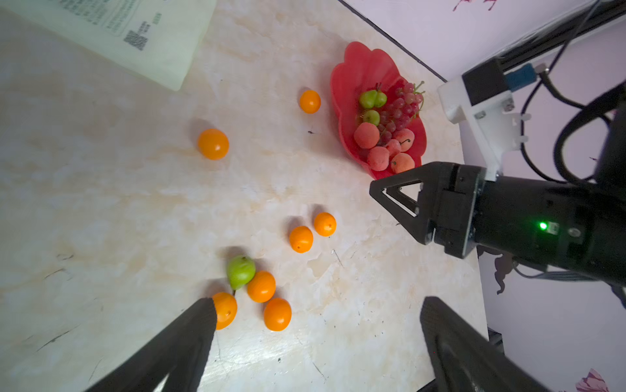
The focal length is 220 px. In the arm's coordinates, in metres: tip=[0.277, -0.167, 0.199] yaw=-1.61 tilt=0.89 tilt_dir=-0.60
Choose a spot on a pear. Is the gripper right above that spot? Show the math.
Pear: pixel (240, 272)
Spot straight below the gripper: (220, 273)
Offset right in the image ≈ 0.014 m
Offset up in the image ≈ 0.003 m
Image right, in the arm's axes = (cos(yaw), sin(yaw)) = (cos(-1.61), sin(-1.61)) = (-0.039, -0.999)
Image up, in the arm's axes = (-sin(yaw), cos(yaw)) = (0.999, -0.039)
Move = offset right × image right + offset up × image up = 0.014 × (-0.039, -0.999) + 0.003 × (0.999, -0.039) = (0.002, -0.014) m
Target = tip + move = (0.277, -0.167) + (0.002, -0.014) = (0.279, -0.181) m
Length of the move = √(0.002² + (-0.014)²) = 0.014 m
Lined up (within 0.02 m)? 0.014 < 0.02, so yes
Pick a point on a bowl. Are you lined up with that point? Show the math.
Bowl: pixel (349, 78)
Spot straight below the gripper: (220, 273)
Offset right in the image ≈ 0.186 m
Offset up in the image ≈ 0.306 m
Image right, in the arm's axes = (cos(yaw), sin(yaw)) = (cos(-1.61), sin(-1.61)) = (-0.039, -0.999)
Image up, in the arm's axes = (-sin(yaw), cos(yaw)) = (0.999, -0.039)
Move = offset right × image right + offset up × image up = 0.186 × (-0.039, -0.999) + 0.306 × (0.999, -0.039) = (0.298, -0.198) m
Target = tip + move = (0.277, -0.167) + (0.298, -0.198) = (0.575, -0.365) m
Length of the move = √(0.298² + (-0.198)²) = 0.358 m
Lined up (within 0.02 m)? 0.358 ≥ 0.02, so no
